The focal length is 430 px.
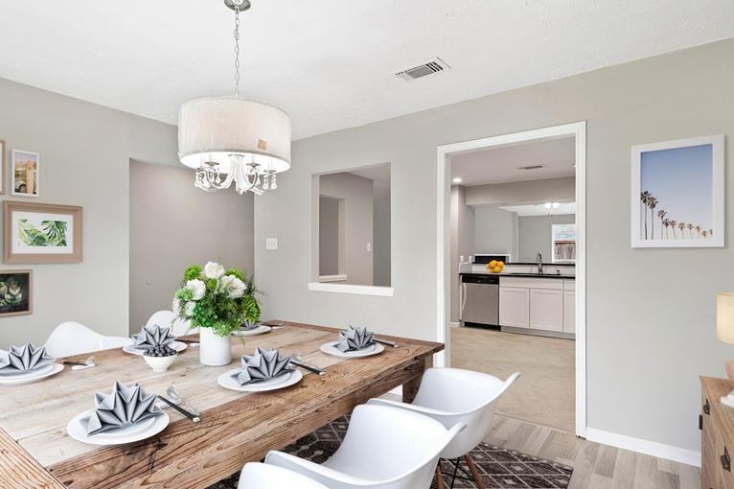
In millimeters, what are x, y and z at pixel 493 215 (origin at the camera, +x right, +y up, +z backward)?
(2360, 549, -8332)

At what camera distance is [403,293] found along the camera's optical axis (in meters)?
3.89

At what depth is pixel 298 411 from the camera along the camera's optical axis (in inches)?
56.8

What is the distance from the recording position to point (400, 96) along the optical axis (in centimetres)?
341

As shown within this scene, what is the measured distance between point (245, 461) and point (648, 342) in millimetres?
2663

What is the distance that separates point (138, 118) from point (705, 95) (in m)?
4.22

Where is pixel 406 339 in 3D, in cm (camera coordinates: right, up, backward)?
(23, -57, -257)

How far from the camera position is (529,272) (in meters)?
7.76

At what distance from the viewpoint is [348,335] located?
88.5 inches

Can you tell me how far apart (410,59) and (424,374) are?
6.33ft

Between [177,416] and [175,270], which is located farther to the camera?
[175,270]

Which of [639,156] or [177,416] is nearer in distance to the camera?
[177,416]

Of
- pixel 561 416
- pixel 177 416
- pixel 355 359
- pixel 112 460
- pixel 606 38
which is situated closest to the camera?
pixel 112 460

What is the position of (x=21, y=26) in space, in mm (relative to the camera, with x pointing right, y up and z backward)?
(-1902, 1196, -2224)

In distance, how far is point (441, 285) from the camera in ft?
12.1

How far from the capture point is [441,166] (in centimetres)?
368

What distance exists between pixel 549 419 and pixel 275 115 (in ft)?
9.73

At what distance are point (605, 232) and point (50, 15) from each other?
3540 millimetres

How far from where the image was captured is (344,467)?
1627 mm

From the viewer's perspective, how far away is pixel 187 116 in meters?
2.08

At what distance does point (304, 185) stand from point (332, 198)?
8.31 ft

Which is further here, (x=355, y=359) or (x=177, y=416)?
(x=355, y=359)

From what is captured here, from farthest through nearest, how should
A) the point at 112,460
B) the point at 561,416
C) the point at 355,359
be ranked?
the point at 561,416
the point at 355,359
the point at 112,460
